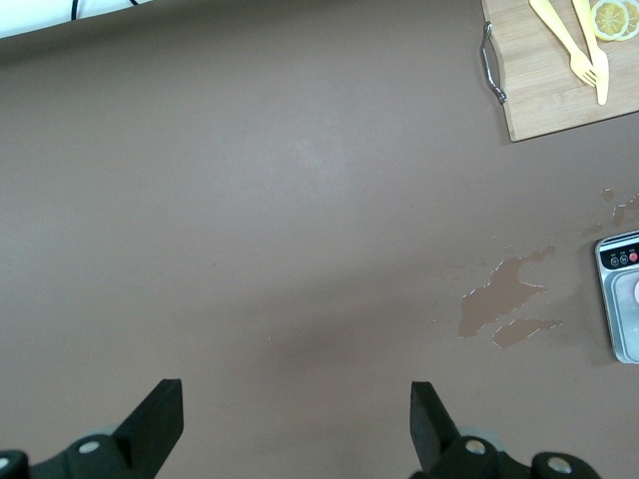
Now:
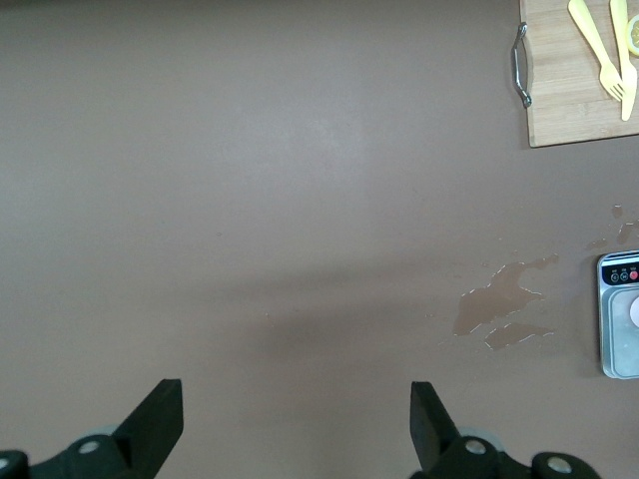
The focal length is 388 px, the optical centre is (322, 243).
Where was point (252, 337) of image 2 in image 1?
[257, 363]
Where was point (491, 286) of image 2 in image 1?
[491, 285]
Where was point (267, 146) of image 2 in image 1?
[250, 172]
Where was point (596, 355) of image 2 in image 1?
[607, 343]
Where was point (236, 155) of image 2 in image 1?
[221, 184]
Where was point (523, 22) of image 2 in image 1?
[488, 21]
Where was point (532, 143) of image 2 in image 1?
[513, 137]
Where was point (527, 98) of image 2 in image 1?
[502, 94]
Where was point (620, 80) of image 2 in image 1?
[591, 66]
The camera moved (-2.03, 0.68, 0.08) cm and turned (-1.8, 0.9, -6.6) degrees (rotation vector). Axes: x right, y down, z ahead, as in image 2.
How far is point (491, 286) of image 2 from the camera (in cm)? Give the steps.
In image 1: (491, 285)
Lens distortion: small
Without the rotation = (491, 285) rotated by (1.8, -0.9, 6.6) degrees = (478, 291)
Disparity in x = 478 - 491 = -13 px
Pixels from centre = 478 - 322 = 156 px
Depth = (focal length * move right - pixels from centre * move ahead) / disparity = (388 * (-2.03) - 156 * 0.08) / (-13) = (-787.64 - 12.48) / (-13) = -800.12 / (-13) = 61.5 cm
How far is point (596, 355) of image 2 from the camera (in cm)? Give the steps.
In image 1: (607, 343)
Lens distortion: small
Without the rotation = (607, 343) rotated by (1.8, -0.9, 6.6) degrees = (583, 360)
Disparity in x = 583 - 596 = -13 px
Pixels from centre = 583 - 322 = 261 px
Depth = (focal length * move right - pixels from centre * move ahead) / disparity = (388 * (-2.03) - 261 * 0.08) / (-13) = (-787.64 - 20.88) / (-13) = -808.52 / (-13) = 62.2 cm
